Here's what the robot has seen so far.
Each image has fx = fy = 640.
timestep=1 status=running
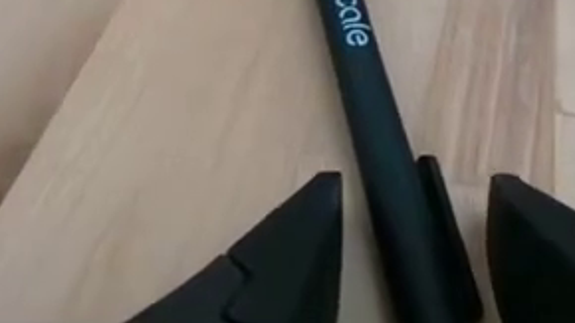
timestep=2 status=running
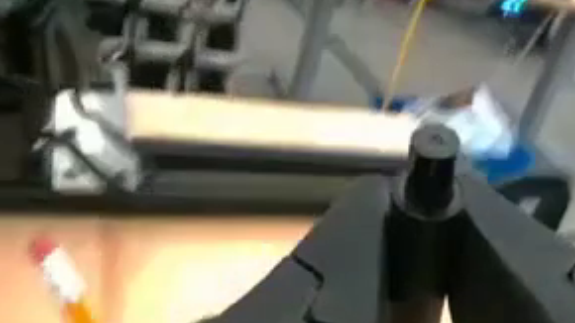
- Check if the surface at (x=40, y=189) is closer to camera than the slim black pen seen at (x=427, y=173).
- no
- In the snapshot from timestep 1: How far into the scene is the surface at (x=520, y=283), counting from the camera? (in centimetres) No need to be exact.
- ~9 cm
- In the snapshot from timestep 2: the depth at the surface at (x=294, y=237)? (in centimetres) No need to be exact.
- ~44 cm
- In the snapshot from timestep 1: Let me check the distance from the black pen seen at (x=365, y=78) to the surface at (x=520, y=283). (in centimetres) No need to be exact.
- ~5 cm
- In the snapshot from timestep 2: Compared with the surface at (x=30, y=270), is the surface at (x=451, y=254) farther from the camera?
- no
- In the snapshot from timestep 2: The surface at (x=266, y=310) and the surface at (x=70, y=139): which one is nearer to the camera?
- the surface at (x=266, y=310)
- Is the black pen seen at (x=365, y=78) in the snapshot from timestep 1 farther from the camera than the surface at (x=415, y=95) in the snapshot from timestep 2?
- no
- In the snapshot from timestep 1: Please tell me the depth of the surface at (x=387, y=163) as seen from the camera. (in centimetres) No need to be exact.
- ~11 cm
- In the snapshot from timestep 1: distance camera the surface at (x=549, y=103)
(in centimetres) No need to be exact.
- ~13 cm
